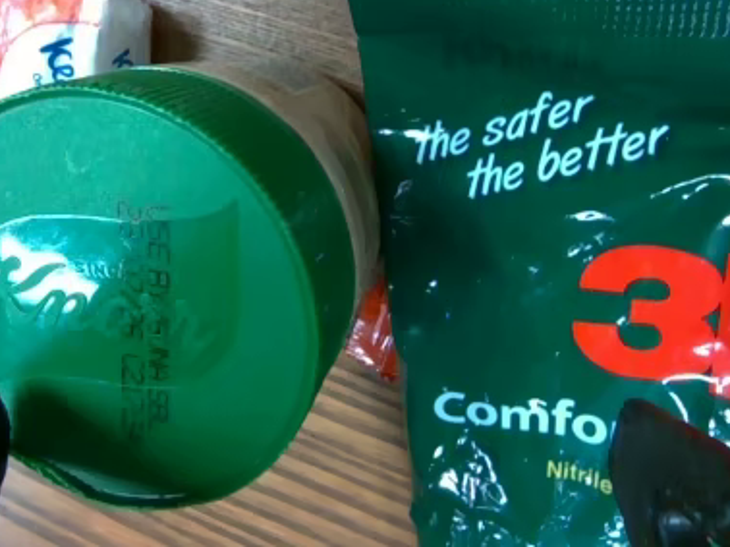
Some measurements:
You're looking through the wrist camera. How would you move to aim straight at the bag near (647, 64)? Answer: 2.3 inches to the right and 1.9 inches up, roughly.
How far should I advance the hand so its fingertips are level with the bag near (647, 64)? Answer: About 1.3 inches.
